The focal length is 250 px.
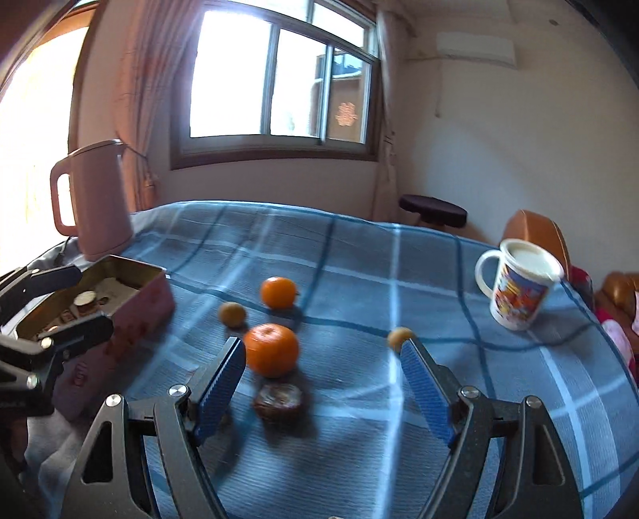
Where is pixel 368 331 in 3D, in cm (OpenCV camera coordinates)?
(4.7, 5.8, 24.3)

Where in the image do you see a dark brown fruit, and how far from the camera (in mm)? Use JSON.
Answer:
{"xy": [278, 401], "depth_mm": 145}

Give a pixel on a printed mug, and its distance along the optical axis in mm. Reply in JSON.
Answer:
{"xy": [519, 292], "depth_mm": 222}

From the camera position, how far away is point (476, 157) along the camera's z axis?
171.9 centimetres

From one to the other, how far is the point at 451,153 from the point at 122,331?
8.223ft

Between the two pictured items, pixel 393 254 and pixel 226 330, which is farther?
pixel 393 254

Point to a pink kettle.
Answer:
[100, 200]

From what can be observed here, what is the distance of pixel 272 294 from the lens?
0.26 metres

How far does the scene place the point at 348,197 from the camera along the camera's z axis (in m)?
2.03

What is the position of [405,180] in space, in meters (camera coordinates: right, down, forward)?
(0.858, -0.971, 2.281)

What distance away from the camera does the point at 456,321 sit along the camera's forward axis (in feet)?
0.86

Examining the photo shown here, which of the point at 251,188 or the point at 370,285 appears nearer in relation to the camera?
the point at 370,285

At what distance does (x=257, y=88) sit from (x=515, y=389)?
5.563 ft

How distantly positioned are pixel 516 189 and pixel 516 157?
300mm

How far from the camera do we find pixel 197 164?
40.86 inches

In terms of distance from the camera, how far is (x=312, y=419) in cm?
15.4

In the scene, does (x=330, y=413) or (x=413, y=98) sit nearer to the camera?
(x=330, y=413)

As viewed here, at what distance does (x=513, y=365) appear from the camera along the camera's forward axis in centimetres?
19.6

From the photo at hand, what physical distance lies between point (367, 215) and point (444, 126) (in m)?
1.22

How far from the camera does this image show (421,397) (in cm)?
8.7
